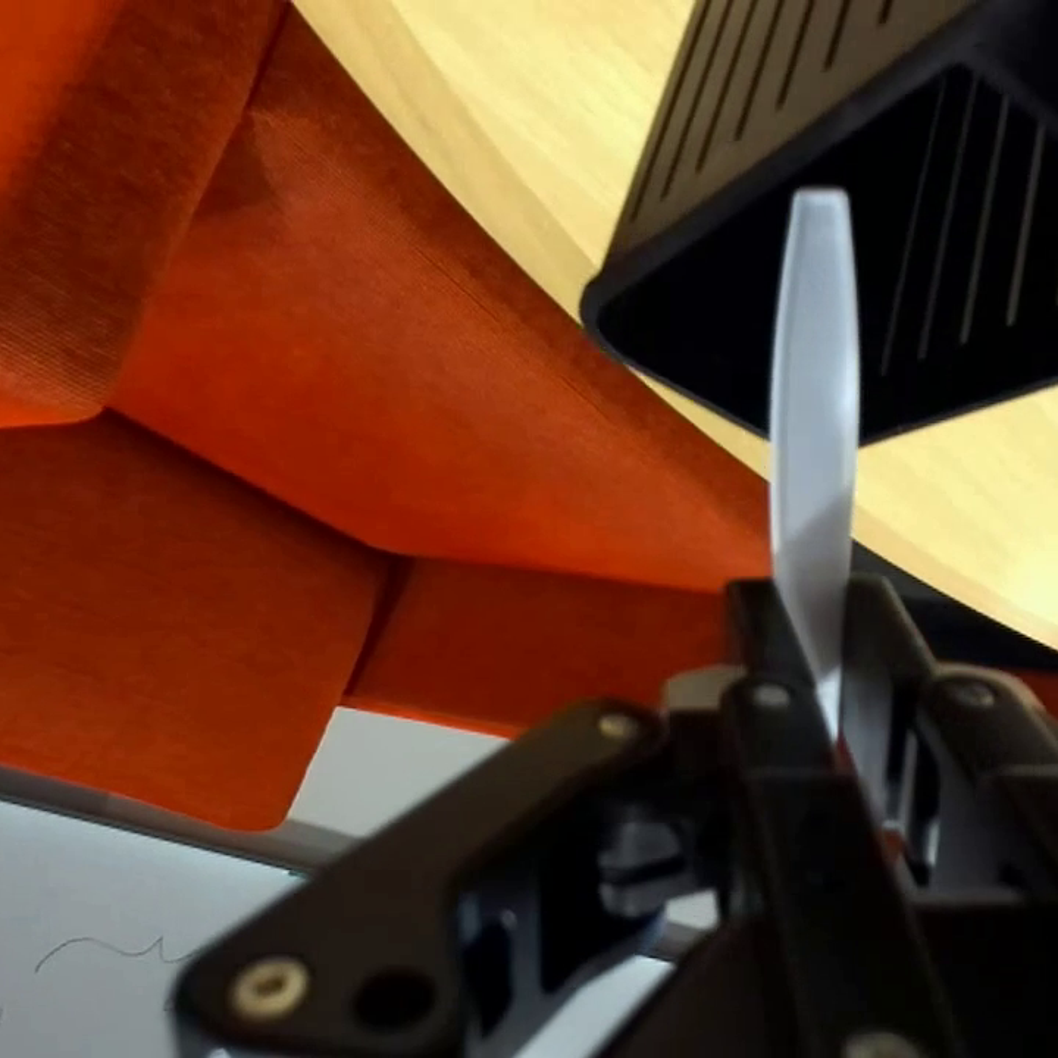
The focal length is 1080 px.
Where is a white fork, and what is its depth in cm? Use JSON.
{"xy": [814, 384], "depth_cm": 14.9}
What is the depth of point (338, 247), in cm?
60.7
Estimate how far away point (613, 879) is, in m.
0.122
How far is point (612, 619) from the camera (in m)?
1.127
